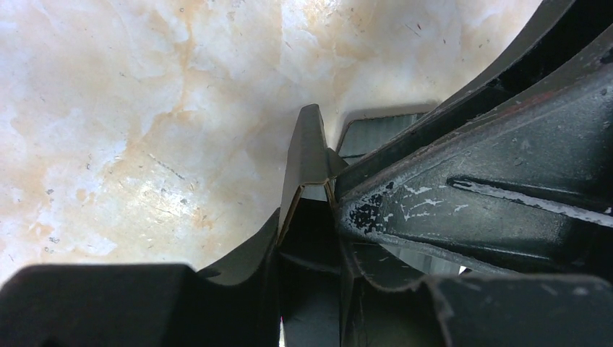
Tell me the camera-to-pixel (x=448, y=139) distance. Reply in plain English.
Looks like 8.5 centimeters.
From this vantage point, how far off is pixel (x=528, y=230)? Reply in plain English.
Looks like 8.8 centimeters.
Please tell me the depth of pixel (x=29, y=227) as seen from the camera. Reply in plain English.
Around 15.4 centimeters.
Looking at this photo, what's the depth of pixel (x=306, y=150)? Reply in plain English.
Somewhere near 11.4 centimeters.
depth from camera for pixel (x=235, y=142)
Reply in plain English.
The camera is 16.5 centimeters from pixel (x=235, y=142).
